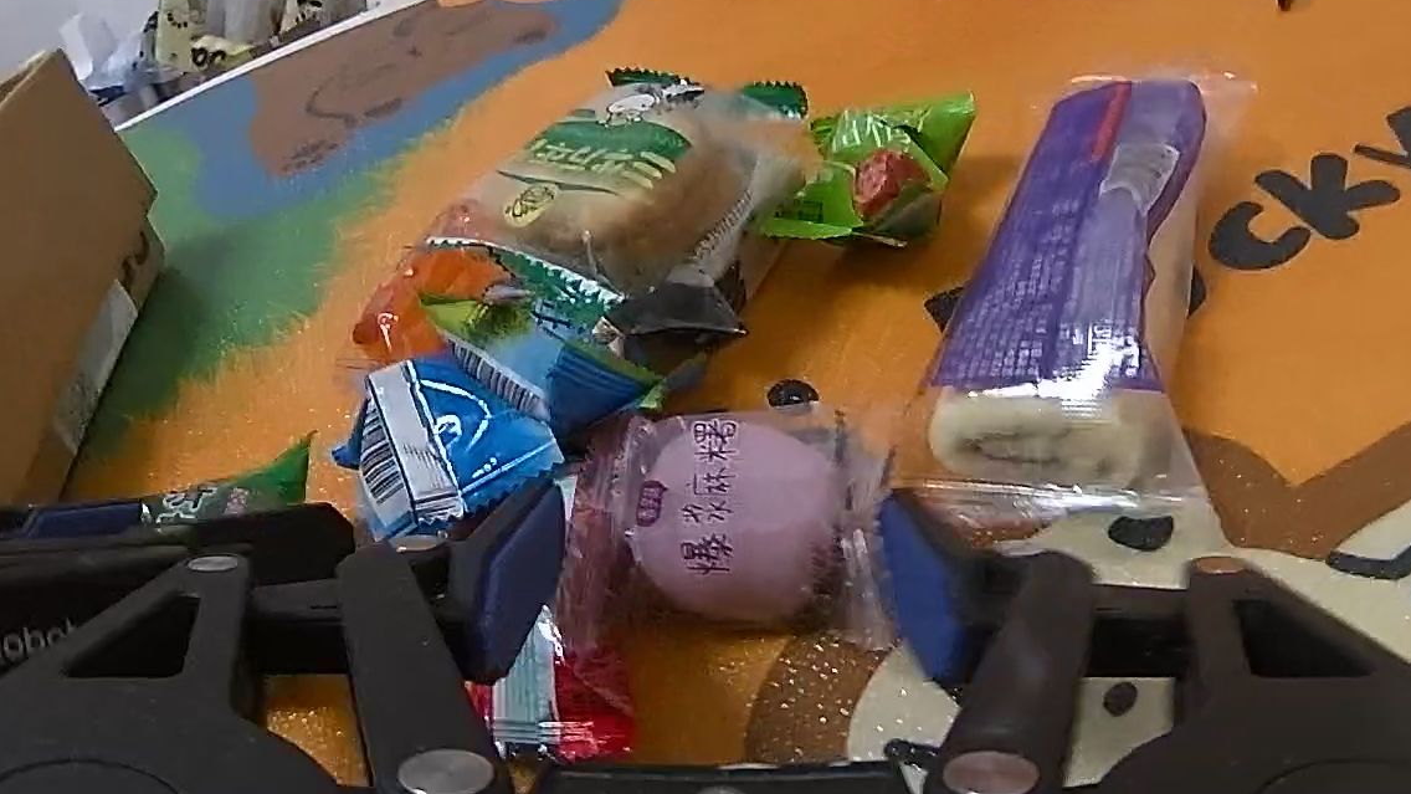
Measure the width of the pink round snack from the image. Measure in metres. A rough figure will do.
Answer: Roughly 0.03 m.
camera to the purple wafer pack distance pls
Measure in metres. A rough figure will do.
Answer: Roughly 0.17 m.
In this picture, how far from the camera is the green snack bag at (891, 157)? Measure in metres. A rough figure will do.
Answer: Roughly 0.22 m.
